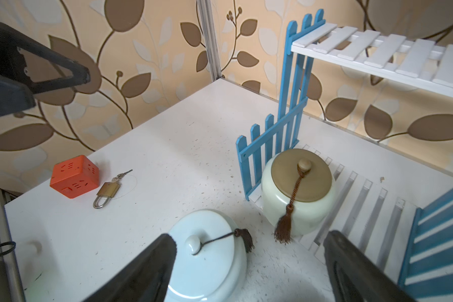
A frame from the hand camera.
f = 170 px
The forward distance from the fingertips along the tool axis to the tassel near (x=284, y=225) is 5.0 inches.
Of the lid knob near (x=193, y=242) and the blue picket fence near (x=429, y=288), the one with less distance to the fingertips is the lid knob.
In the left-right direction, the tassel near (x=284, y=225) is displaced from the claw by 2.3 inches to the right.
